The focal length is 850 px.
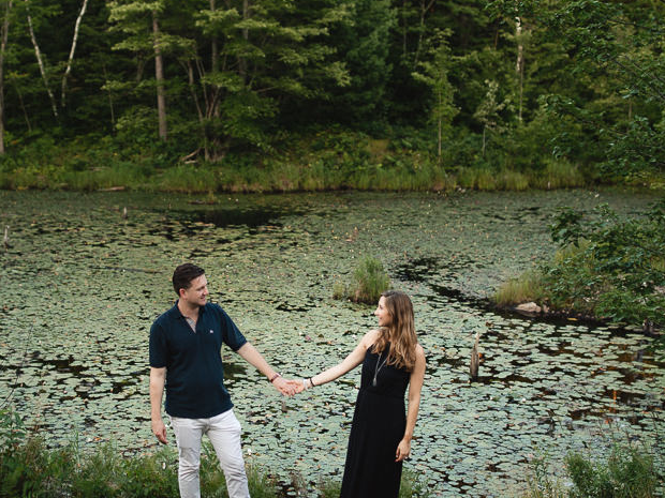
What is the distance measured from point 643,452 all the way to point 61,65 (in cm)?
2820

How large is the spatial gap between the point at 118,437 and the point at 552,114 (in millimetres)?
4675

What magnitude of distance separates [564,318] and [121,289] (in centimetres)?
678

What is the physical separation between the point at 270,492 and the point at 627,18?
171 inches

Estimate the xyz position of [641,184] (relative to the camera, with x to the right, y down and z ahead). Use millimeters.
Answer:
(10118, -2122, 29091)

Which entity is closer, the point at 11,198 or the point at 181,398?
the point at 181,398

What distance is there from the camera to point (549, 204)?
24.1 meters

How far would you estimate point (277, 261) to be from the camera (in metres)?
15.8

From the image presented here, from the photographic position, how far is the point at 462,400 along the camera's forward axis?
29.7ft

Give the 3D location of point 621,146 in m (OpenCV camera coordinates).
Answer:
(2.10, -0.75, 6.45)

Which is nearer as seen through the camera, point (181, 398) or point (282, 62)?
point (181, 398)

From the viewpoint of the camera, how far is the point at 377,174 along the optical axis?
1078 inches

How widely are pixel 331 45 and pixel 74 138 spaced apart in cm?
1006

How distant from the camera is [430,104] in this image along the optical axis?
31758 millimetres

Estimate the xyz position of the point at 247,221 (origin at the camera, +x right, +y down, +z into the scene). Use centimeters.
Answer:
(-209, -68, 2049)

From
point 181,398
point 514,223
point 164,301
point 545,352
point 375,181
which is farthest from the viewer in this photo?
point 375,181

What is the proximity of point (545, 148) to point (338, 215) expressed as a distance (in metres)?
10.3

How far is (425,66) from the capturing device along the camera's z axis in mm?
31088

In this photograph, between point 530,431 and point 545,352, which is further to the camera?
point 545,352

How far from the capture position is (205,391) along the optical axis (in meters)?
5.38

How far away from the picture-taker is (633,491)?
6.59 meters

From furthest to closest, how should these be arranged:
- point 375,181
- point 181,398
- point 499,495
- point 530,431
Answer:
point 375,181 > point 530,431 > point 499,495 > point 181,398

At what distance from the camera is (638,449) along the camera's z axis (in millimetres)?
7777
